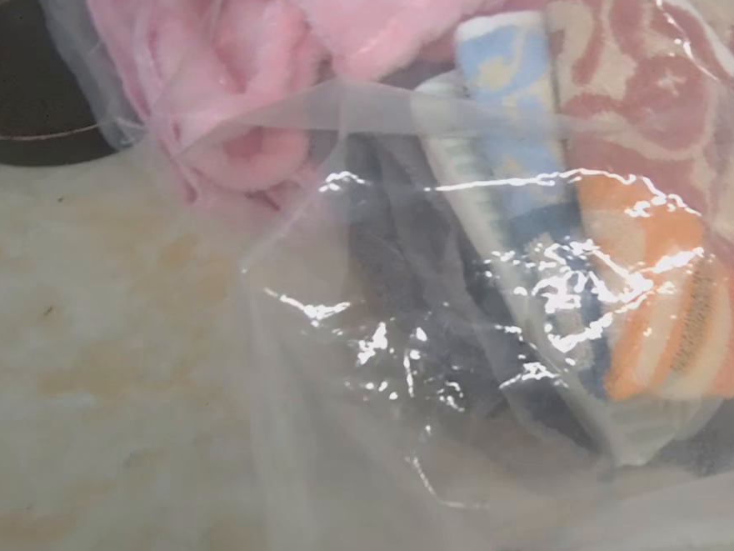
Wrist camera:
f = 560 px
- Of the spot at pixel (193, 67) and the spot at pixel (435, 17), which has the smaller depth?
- The spot at pixel (435, 17).
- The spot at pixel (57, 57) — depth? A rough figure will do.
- Approximately 314 mm.
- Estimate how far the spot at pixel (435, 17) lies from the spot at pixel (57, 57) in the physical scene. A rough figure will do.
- Approximately 210 mm.
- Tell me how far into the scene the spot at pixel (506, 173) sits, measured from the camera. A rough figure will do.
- Approximately 177 mm.
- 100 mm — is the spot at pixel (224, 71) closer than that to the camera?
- No.
